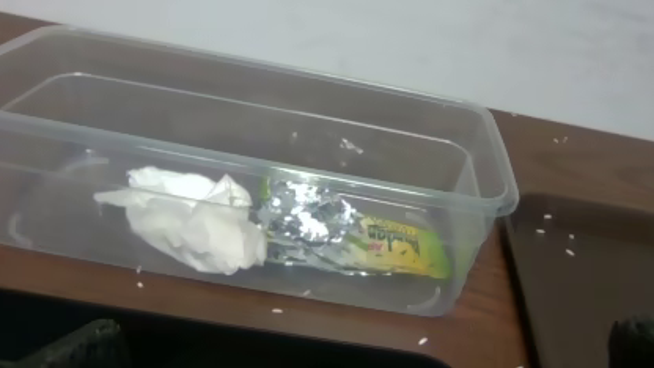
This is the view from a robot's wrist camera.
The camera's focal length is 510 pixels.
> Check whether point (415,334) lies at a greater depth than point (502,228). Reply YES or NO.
NO
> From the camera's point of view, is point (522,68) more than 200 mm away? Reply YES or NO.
YES
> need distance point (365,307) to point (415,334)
35 mm
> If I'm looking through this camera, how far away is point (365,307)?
321 mm
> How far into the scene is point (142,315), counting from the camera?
246 mm
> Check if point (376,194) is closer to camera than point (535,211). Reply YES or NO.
YES
